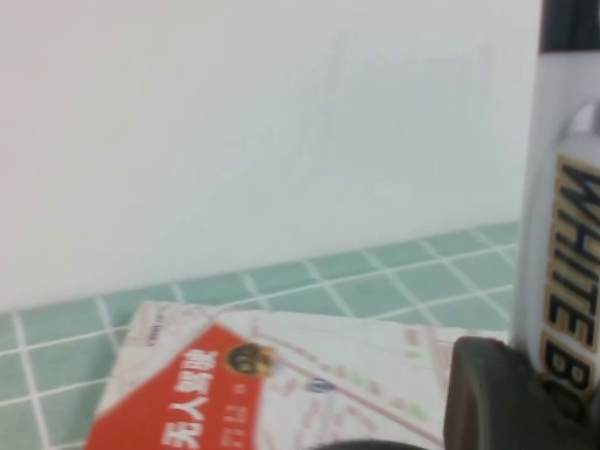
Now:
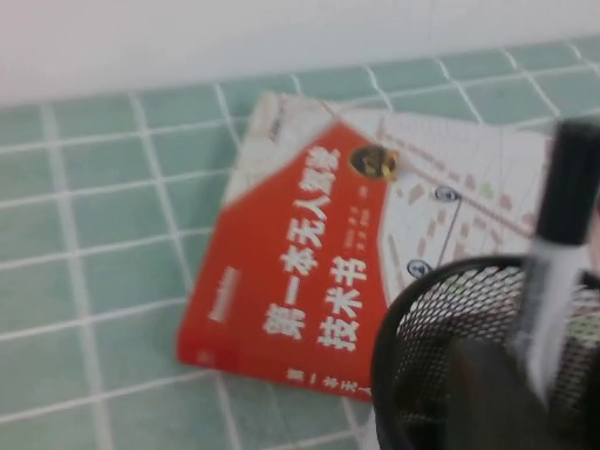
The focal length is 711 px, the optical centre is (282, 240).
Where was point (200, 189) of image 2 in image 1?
[77, 401]
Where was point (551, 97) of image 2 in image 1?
[410, 289]
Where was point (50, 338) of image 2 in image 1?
out of view
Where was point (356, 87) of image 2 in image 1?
[234, 291]
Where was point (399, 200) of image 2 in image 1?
[274, 395]
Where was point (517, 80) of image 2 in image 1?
[378, 276]
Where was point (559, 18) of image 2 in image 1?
[409, 221]
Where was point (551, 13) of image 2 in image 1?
[402, 217]
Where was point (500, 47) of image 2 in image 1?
[363, 248]
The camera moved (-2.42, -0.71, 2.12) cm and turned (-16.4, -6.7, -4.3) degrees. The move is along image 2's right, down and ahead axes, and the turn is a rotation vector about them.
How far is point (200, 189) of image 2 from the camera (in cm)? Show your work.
In image 1: (77, 401)
Lens distortion: small
With the camera's turn undone = (77, 401) rotated by (16.4, 6.7, 4.3) degrees = (165, 181)
Parallax in x = 165 − 200 = -35 px
Pixels from centre = 165 − 282 = -117 px
Depth = (focal length × move right − pixels from centre × move ahead) ÷ parallax = (711 × (-2.42) − (-117) × 2.12) ÷ (-35) = (-1720.62 − (-248.04)) ÷ (-35) = -1472.58 ÷ (-35) = 42.1 cm
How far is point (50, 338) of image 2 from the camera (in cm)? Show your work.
In image 1: out of view, so can't triangulate
Depth by eye ≈ 34.6 cm
